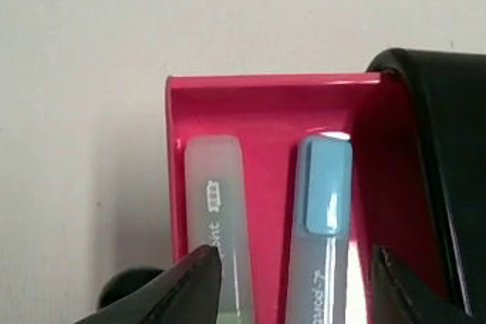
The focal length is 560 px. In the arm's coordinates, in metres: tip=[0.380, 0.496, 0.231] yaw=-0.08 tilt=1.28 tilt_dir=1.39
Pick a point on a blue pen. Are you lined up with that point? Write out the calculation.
Blue pen: at (314, 307)
Spot straight below the gripper: (246, 303)
Error right in the picture ≈ 0.026 m
Error up in the picture ≈ 0.000 m
Picture right, in the arm's axes = (cos(yaw), sin(yaw)) = (cos(-0.08), sin(-0.08)) = (0.997, -0.080)
Picture up, in the arm's axes = (-sin(yaw), cos(yaw)) = (0.080, 0.997)
Move = error right × picture right + error up × picture up = 0.026 × (0.997, -0.080) + 0.000 × (0.080, 0.997) = (0.026, -0.002) m
Goal = tip + move = (0.380, 0.496) + (0.026, -0.002) = (0.406, 0.494) m
Length of the move = √(0.026² + (-0.002)²) = 0.026 m
Lined up (within 0.02 m)? 0.026 ≥ 0.02, so no
